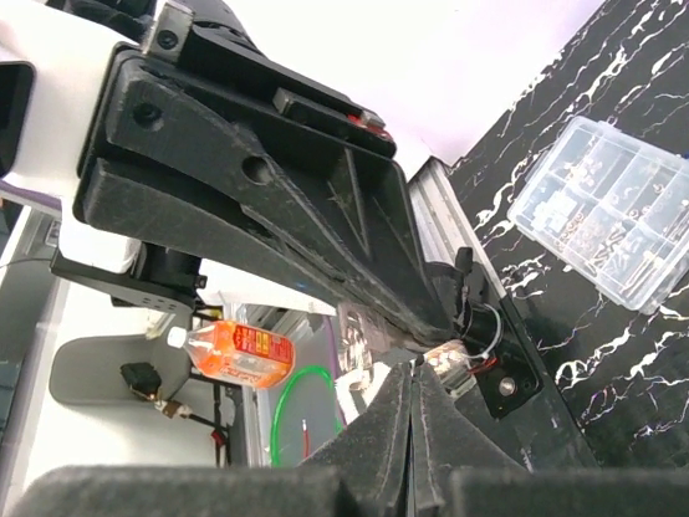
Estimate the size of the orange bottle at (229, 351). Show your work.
Physical size ≈ 20.3 cm
Edges: (168, 334), (291, 369)
Apparent size = sqrt((291 - 168)^2 + (369 - 334)^2) = 128 px
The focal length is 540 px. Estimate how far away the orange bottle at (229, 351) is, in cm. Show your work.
Depth = focal length * physical size / apparent size = 540 * 20.3 / 128 = 85.6 cm
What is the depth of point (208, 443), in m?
2.670
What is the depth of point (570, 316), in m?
0.562
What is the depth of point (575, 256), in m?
0.532
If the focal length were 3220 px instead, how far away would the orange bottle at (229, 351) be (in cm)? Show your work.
Depth = focal length * physical size / apparent size = 3220 * 20.3 / 128 = 510.7 cm
